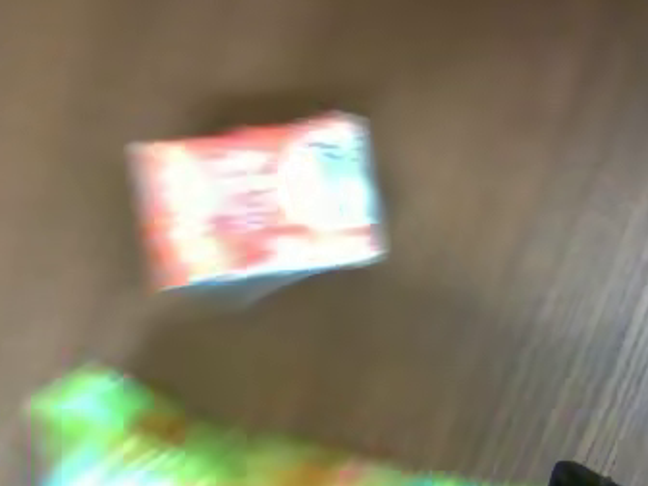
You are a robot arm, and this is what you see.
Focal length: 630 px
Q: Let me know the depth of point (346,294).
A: 24 cm
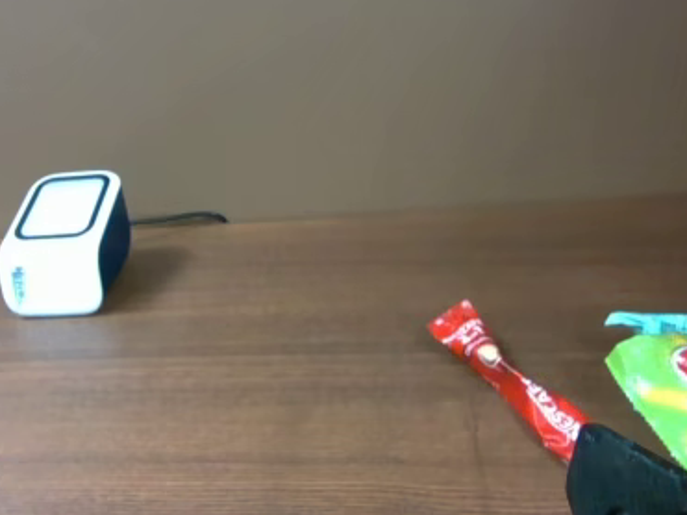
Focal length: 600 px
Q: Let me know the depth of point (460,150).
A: 61 cm
